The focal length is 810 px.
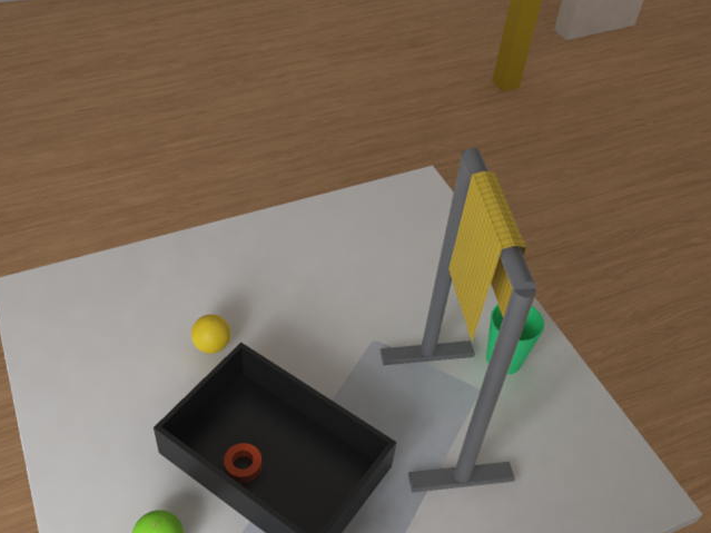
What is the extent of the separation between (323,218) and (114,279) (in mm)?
424

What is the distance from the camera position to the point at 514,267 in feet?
3.03

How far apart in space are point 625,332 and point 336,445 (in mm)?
1593

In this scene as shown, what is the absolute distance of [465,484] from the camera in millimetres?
1228

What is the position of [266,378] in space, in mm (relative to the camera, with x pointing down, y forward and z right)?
(183, 1304, -145)

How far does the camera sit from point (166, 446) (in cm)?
119.7

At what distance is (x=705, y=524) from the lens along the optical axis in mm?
2161

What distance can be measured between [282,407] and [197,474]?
181 mm

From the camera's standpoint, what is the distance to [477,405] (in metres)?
1.09

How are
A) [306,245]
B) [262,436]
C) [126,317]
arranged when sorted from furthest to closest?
1. [306,245]
2. [126,317]
3. [262,436]

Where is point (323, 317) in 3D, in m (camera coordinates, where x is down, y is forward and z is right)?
(0.092, 1.439, -0.058)

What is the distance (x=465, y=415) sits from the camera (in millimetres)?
1322

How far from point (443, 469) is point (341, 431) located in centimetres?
16.7

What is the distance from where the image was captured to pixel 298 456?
124.6cm

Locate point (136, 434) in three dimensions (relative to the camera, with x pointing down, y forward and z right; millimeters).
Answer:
(264, 1255, -344)

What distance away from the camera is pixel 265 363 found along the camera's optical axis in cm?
127.4

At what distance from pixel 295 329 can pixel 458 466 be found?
0.38 metres

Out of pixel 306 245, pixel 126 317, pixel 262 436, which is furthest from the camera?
pixel 306 245

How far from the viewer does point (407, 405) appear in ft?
4.35

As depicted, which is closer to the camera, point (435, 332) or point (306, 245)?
point (435, 332)

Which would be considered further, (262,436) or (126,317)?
(126,317)

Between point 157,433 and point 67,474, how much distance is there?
15.7cm
